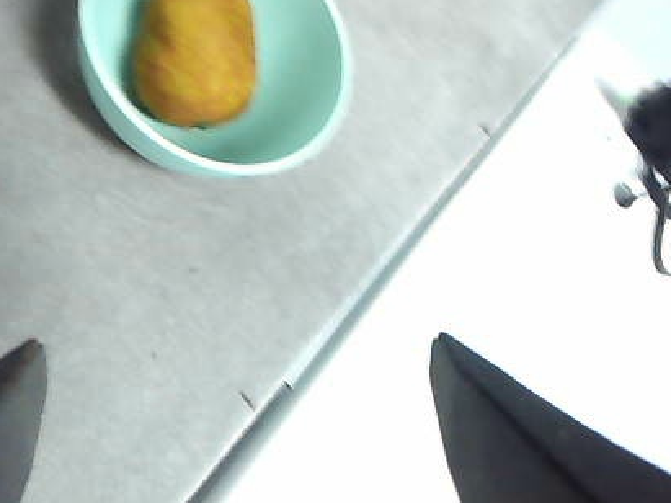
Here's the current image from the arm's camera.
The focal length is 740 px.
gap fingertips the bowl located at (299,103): 22.3 cm
